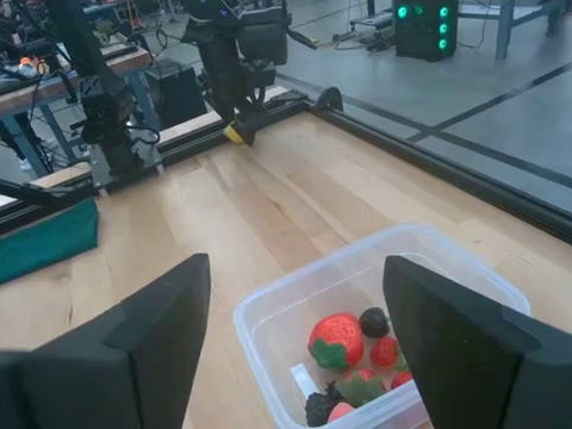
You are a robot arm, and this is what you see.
How far does the tub @ (362, 346) lie from the point of view of this shot?
Approx. 0.31 m.
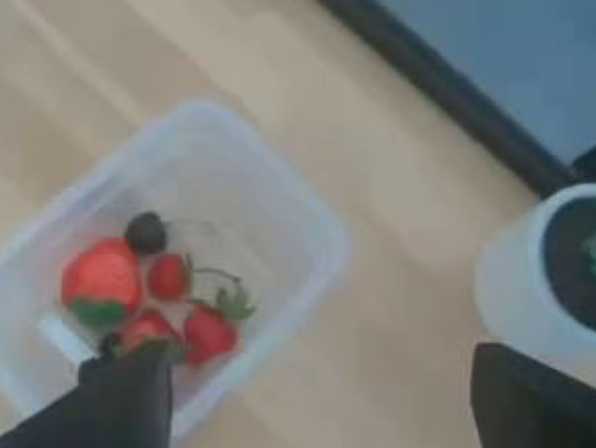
How far does the white pot @ (586, 273) lie from the point of view of this shot?
Approx. 0.39 m.
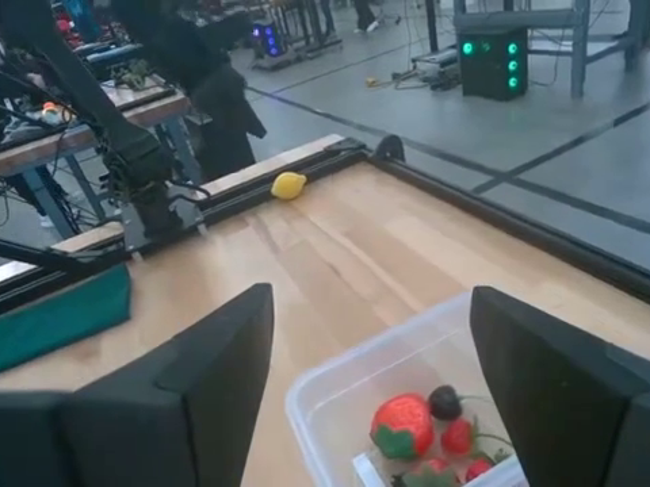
How far does the dark berry @ (446, 401) lie from the point of view of this shot?
Approx. 0.34 m.
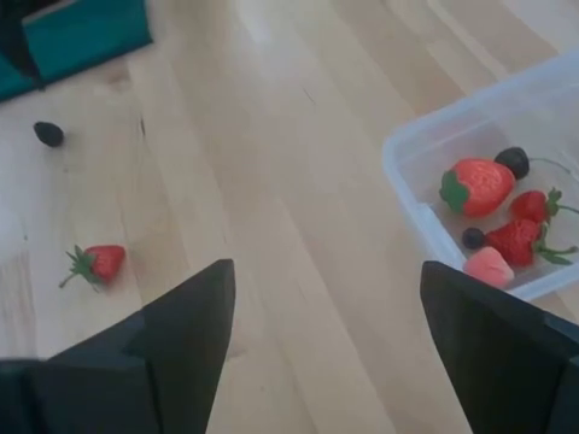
How far does the spot at pixel (274, 291) lie from the point of view of this shot?
Approx. 0.31 m.
